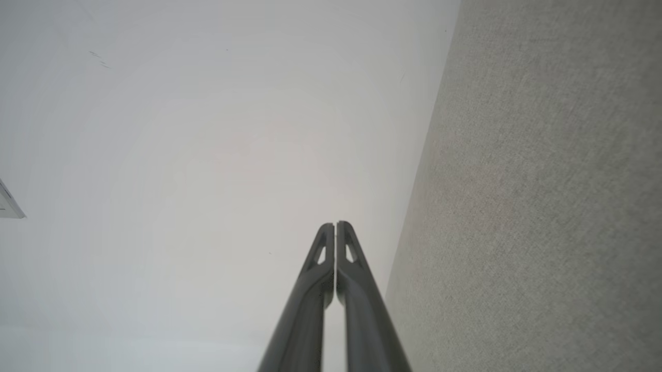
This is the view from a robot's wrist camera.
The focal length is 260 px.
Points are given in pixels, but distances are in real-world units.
| the spot at pixel x=132, y=324 to the spot at pixel x=598, y=283 straight line | 121 centimeters |
| the spot at pixel x=386, y=130 depth | 60 centimeters |
| distant one of the spot at pixel x=132, y=324, the spot at pixel x=572, y=72 | the spot at pixel x=132, y=324 |
